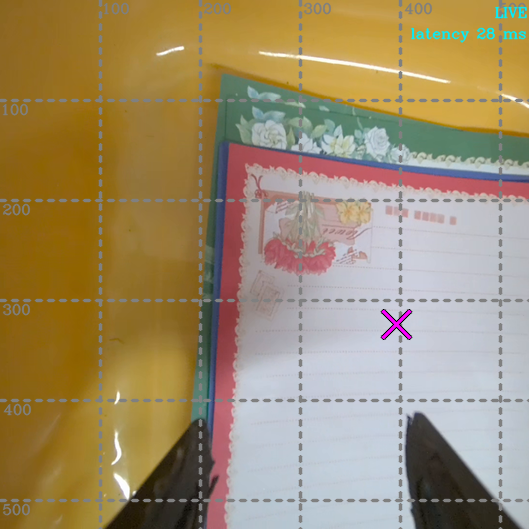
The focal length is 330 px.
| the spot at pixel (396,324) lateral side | right |
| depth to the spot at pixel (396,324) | 15.1 centimetres |
